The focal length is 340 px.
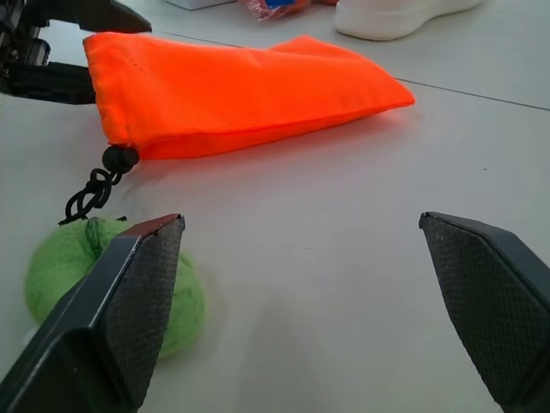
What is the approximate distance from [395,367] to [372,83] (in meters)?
0.18

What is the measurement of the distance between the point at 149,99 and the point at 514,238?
188 millimetres

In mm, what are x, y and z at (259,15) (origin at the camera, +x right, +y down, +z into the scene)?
(-15, -239, 422)

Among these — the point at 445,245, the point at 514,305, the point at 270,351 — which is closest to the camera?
the point at 514,305

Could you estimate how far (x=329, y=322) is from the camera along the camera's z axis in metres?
0.13

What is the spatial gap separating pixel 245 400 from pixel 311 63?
0.671ft

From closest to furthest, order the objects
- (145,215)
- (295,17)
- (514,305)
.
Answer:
(514,305) → (145,215) → (295,17)

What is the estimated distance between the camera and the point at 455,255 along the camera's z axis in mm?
84

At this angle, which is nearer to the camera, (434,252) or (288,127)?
(434,252)

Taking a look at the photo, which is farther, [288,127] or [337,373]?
[288,127]

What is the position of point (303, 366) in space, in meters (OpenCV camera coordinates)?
(0.011, 0.056, 0.117)

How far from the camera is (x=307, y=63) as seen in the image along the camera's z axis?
9.06 inches

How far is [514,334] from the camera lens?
0.206 feet

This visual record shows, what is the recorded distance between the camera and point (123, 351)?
6.2cm

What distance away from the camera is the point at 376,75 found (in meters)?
0.23

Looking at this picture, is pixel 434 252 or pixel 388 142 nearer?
pixel 434 252

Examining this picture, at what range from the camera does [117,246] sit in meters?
0.07

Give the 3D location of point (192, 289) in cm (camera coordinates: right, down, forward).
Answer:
(-2.9, 3.1, 12.6)

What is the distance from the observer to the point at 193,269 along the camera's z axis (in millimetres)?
134

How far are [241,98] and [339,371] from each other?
162 mm

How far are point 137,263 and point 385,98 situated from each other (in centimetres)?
20.7

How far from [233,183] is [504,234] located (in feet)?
0.46

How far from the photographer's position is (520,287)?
2.42 inches
